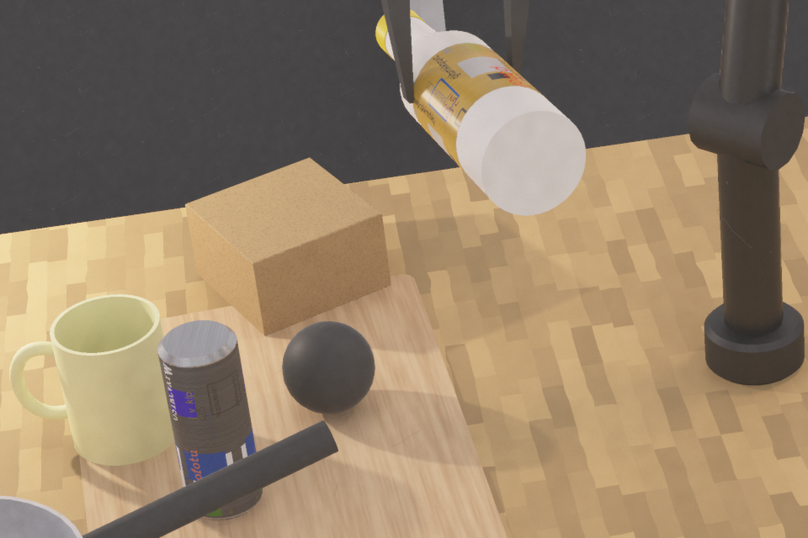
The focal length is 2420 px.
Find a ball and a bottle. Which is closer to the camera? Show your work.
Ball: at (328, 367), depth ≈ 170.2 cm
Bottle: at (491, 120), depth ≈ 129.2 cm
Compare the depths: 129.2 < 170.2
Closer to the camera: bottle
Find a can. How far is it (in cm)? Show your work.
Location: (207, 404)
Edge pixels: (169, 407), (245, 392)
Apparent span = √((245 − 169)² + (407 − 392)²) = 77 px
Real span ≈ 5.2 cm
Depth = focal length × real span / apparent span = 2420 × 5.2 / 77 = 163.4 cm
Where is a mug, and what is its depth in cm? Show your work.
Location: (108, 383)
Edge pixels: (81, 301), (97, 463)
Apparent span = √((97 − 81)² + (463 − 301)²) = 163 px
Real span ≈ 11.6 cm
Depth = focal length × real span / apparent span = 2420 × 11.6 / 163 = 172.2 cm
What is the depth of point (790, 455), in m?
1.65
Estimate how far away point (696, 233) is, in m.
1.91
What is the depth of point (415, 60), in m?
1.39
